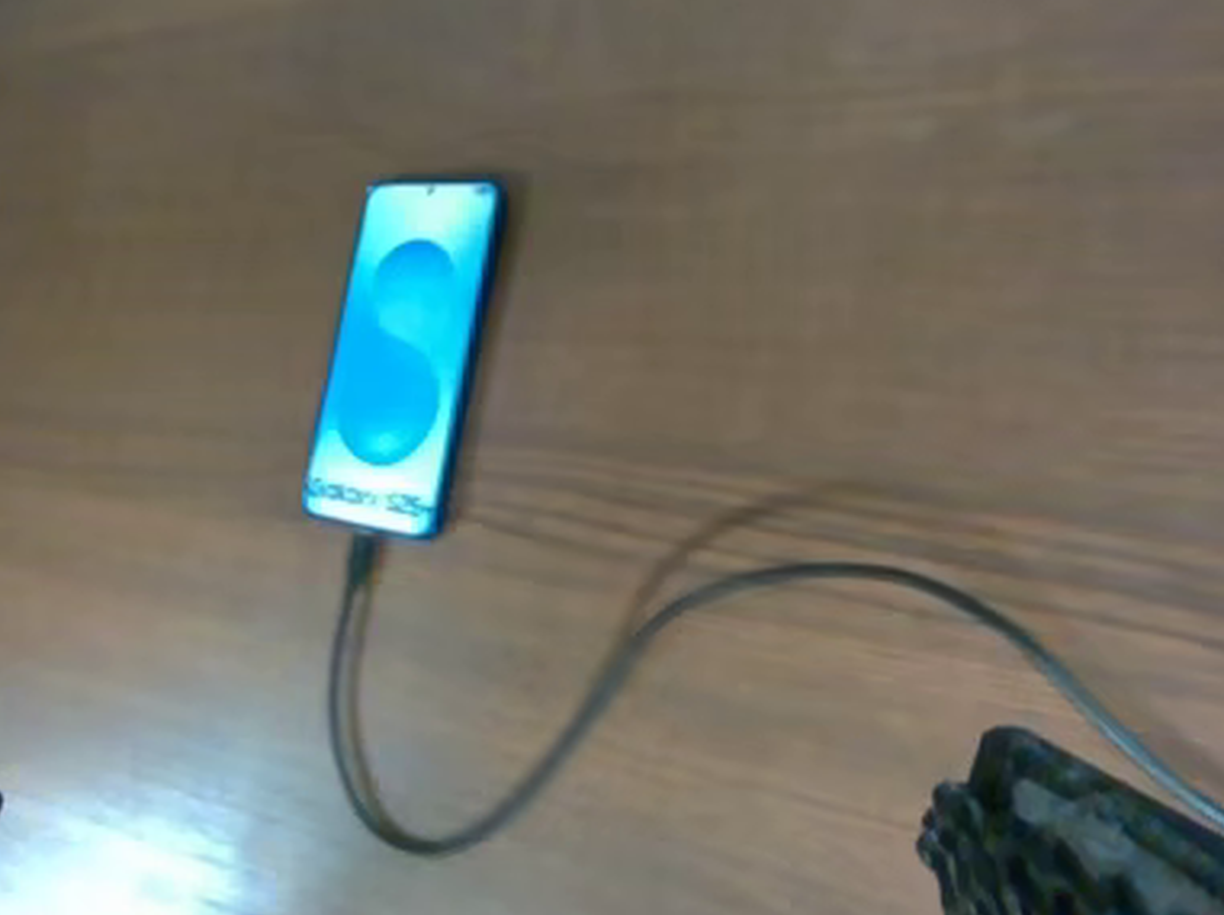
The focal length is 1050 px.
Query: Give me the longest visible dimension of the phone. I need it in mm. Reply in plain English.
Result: Approximately 158 mm.
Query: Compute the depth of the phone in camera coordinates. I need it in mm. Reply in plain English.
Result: Around 458 mm.
